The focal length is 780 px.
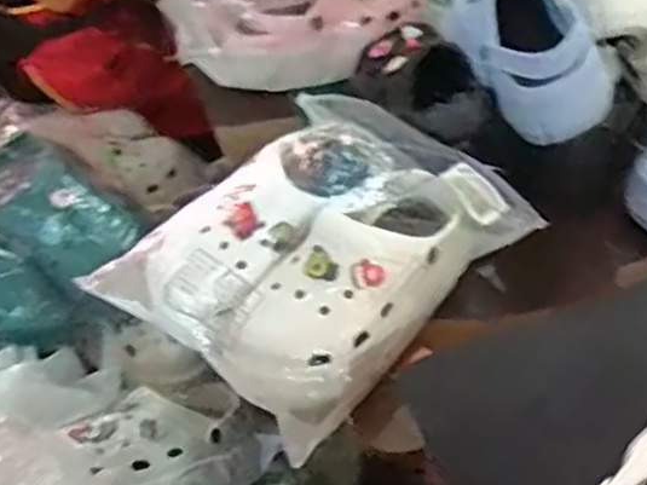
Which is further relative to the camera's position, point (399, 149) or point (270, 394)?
point (399, 149)

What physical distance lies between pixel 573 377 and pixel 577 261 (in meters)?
0.28

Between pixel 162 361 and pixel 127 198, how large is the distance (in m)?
0.19

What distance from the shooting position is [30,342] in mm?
893

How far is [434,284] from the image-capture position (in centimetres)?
66.2

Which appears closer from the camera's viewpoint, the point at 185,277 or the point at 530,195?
the point at 185,277

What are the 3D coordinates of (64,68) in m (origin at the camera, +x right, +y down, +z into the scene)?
(-0.354, -0.240, 1.228)

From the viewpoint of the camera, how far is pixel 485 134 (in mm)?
748

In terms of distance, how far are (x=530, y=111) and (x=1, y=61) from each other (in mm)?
765

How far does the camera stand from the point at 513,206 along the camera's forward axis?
0.68 m

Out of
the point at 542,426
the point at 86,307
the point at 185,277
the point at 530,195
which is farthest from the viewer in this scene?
the point at 86,307

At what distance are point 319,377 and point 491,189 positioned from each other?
0.23 meters

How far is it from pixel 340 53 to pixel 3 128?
394mm

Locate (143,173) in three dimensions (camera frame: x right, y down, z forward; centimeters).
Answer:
(-22.4, -8.4, 108.5)

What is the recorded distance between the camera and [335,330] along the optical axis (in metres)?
0.60

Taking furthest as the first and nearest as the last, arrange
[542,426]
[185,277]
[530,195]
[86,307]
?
[86,307], [530,195], [185,277], [542,426]

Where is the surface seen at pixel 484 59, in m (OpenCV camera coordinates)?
(0.152, -0.169, 0.737)

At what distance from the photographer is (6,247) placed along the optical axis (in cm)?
91.6

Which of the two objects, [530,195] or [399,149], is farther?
[530,195]

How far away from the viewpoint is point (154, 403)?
0.84 meters

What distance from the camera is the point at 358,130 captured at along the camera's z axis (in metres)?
0.70

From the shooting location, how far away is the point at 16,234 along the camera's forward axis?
0.91m

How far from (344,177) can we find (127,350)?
0.41m
